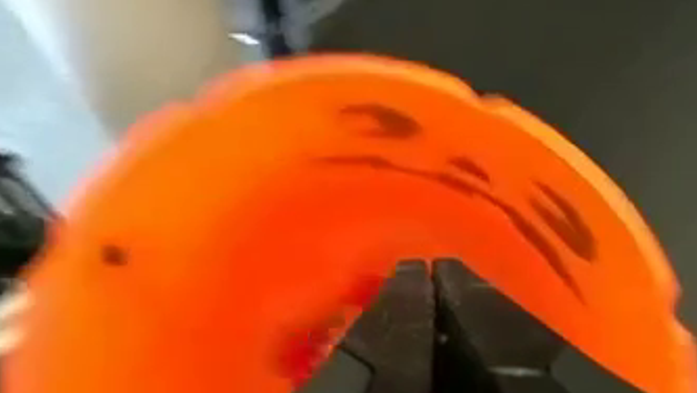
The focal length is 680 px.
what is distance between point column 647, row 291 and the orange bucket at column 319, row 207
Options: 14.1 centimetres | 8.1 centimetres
14.1 centimetres
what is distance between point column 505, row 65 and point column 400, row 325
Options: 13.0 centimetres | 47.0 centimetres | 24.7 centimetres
24.7 centimetres
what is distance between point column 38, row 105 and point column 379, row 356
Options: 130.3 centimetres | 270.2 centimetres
130.3 centimetres
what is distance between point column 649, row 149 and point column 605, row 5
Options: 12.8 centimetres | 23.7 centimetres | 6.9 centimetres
6.9 centimetres
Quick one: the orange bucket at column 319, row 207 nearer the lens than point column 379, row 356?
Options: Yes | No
No
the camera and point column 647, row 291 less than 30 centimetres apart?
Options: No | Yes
Yes
